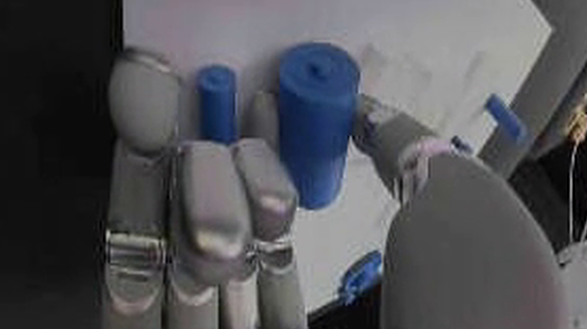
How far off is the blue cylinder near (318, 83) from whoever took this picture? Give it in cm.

10.4

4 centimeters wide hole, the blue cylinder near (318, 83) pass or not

yes

